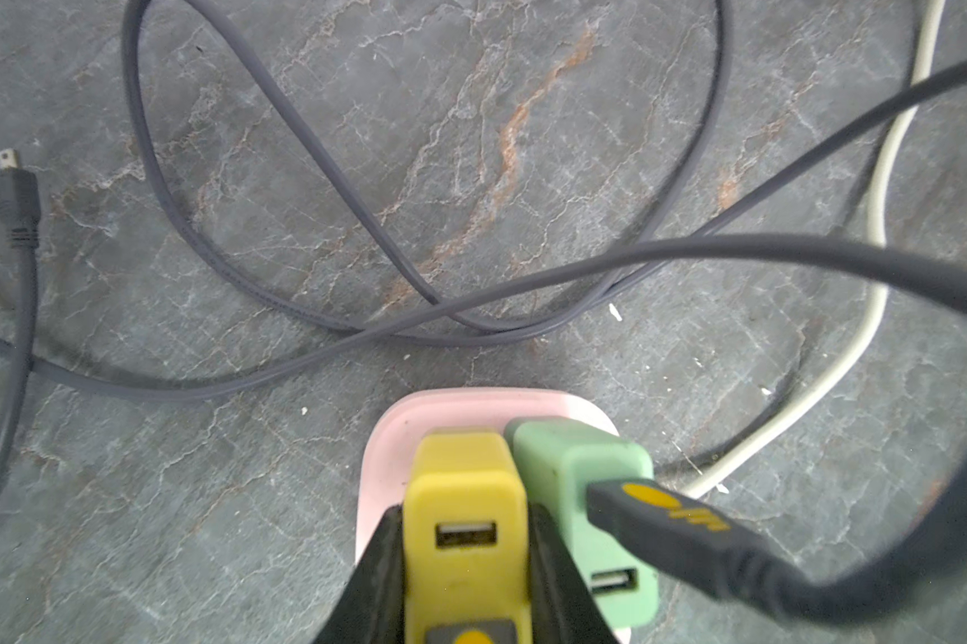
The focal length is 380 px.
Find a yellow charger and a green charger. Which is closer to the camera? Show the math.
Yellow charger: at (464, 500), depth ≈ 7.7 cm
Green charger: at (569, 456), depth ≈ 10.0 cm
Compare the depths: 7.7 < 10.0
Closer: yellow charger
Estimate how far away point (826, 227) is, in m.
0.19
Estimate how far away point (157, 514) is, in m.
0.15
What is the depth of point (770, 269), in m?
0.19
